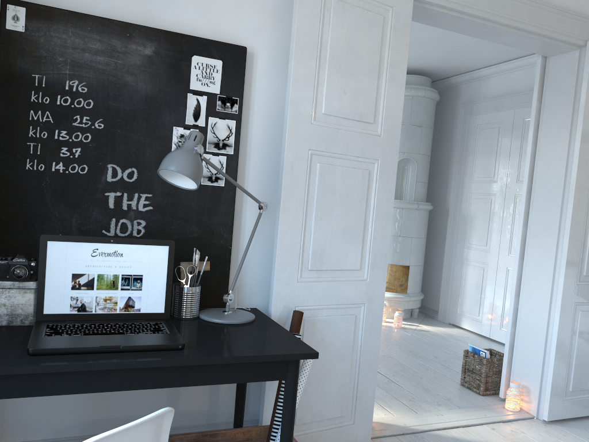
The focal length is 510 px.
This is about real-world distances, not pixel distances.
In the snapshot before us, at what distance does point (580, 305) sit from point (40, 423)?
3066 mm

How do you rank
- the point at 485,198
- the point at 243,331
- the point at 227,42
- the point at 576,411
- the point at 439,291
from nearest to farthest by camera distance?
1. the point at 243,331
2. the point at 227,42
3. the point at 576,411
4. the point at 485,198
5. the point at 439,291

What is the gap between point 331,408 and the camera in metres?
2.51

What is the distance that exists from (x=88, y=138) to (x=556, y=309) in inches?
111

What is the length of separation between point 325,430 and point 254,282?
82 centimetres

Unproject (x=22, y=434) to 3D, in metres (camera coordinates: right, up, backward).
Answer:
(-1.11, -0.83, -2.08)

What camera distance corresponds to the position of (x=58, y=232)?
6.61 ft

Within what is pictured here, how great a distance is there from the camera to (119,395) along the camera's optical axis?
7.29ft

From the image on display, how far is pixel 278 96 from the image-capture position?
2.38 meters

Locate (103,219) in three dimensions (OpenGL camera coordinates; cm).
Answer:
(-78, 4, -208)

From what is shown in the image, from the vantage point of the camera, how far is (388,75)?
2496 mm

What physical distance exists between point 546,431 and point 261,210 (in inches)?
89.3

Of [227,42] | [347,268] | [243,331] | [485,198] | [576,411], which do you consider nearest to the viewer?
[243,331]

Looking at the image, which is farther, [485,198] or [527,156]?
[485,198]

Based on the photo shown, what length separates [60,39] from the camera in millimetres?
1958

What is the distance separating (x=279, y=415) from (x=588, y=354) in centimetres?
225

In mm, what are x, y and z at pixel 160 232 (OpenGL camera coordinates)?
(-569, -10, -2169)

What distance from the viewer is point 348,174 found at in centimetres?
242

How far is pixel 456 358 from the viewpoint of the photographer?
14.5 feet

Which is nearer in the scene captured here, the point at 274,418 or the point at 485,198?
the point at 274,418

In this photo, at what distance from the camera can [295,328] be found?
2.25m

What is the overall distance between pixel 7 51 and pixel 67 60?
21cm

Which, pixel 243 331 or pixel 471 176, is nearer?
pixel 243 331
